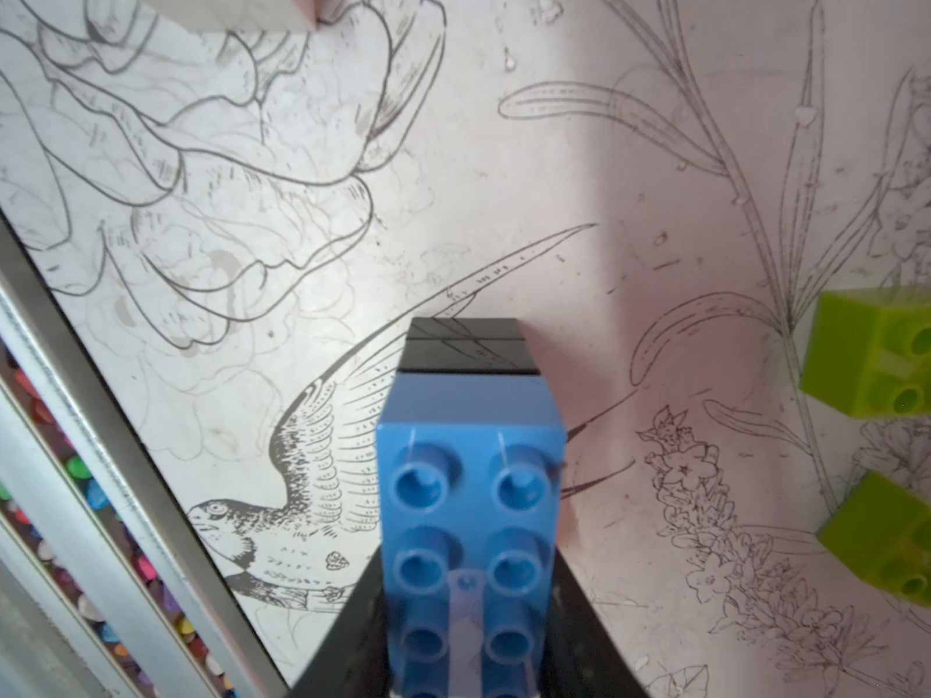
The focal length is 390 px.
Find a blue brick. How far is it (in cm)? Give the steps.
Position in the image: (472, 437)
Opposite edges: (382, 535), (554, 535)
Span in pixels = 554 − 382 = 172 px
Real span ≈ 3.1 cm
Distance from the camera = focal length × real span ÷ span in pixels = 390 × 3.1 ÷ 172 = 7.0 cm
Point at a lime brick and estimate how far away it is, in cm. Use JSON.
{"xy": [895, 342], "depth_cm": 10.4}
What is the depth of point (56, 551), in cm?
13.8
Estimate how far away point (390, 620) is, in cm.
7.5
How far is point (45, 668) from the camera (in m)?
0.151
